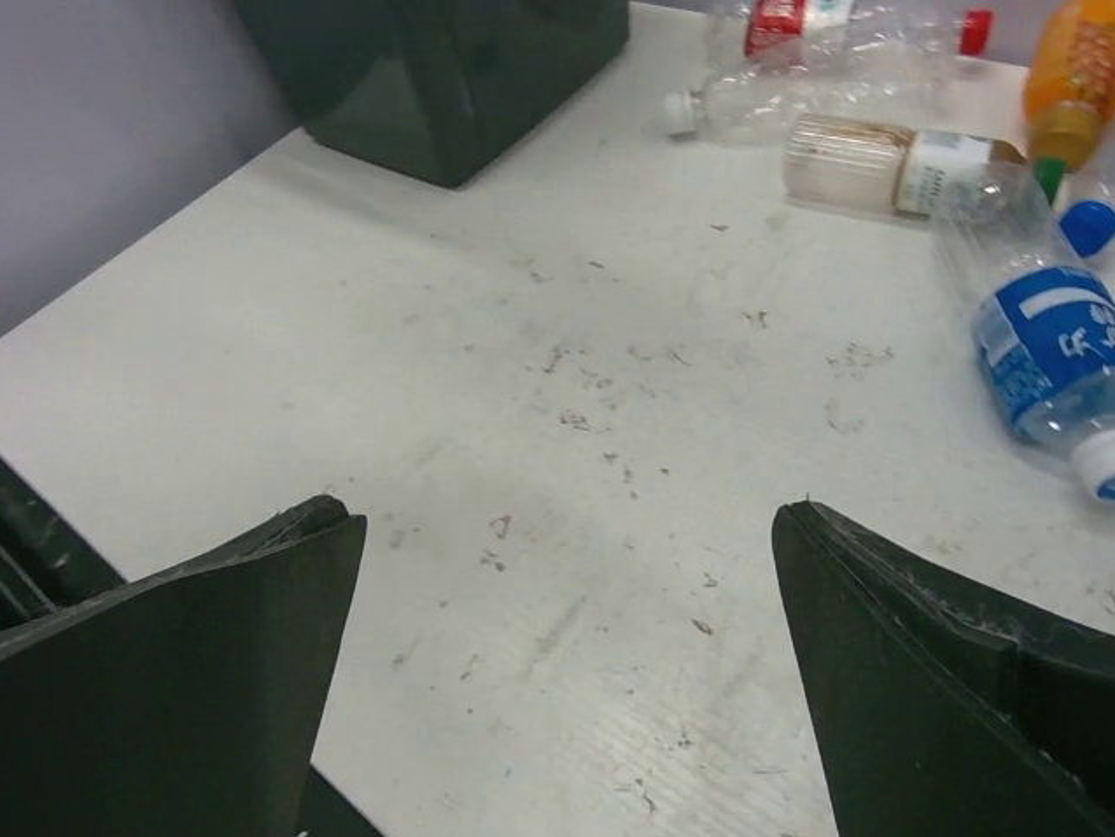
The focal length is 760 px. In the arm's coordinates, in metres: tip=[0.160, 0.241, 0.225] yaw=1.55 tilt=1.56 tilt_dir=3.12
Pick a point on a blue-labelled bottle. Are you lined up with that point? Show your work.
Blue-labelled bottle: at (1061, 359)
Spot straight below the gripper: (665, 792)
Gap right in the picture ≈ 0.207 m
Gap up in the picture ≈ 0.167 m
Picture right, in the arm's axes = (cos(yaw), sin(yaw)) = (cos(1.55), sin(1.55)) = (0.021, 1.000)
Picture up, in the arm's axes = (-sin(yaw), cos(yaw)) = (-1.000, 0.021)
Move = gap right × picture right + gap up × picture up = 0.207 × (0.021, 1.000) + 0.167 × (-1.000, 0.021) = (-0.163, 0.211) m
New position = tip + move = (0.160, 0.241) + (-0.163, 0.211) = (-0.003, 0.452) m
Distance to move = √((-0.163)² + 0.211²) = 0.267 m
Lined up (within 0.02 m)? 0.267 ≥ 0.02, so no
